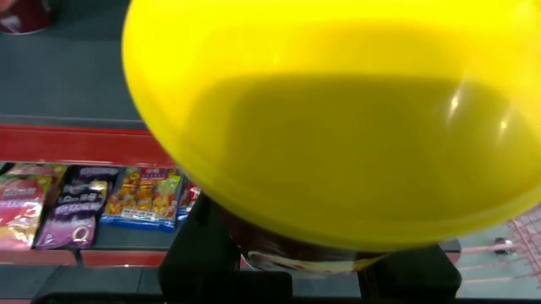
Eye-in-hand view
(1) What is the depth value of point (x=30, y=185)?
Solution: 63.1 centimeters
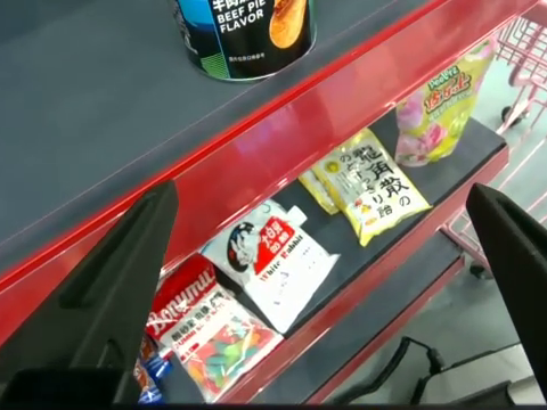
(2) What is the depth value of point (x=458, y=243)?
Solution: 95.5 centimeters
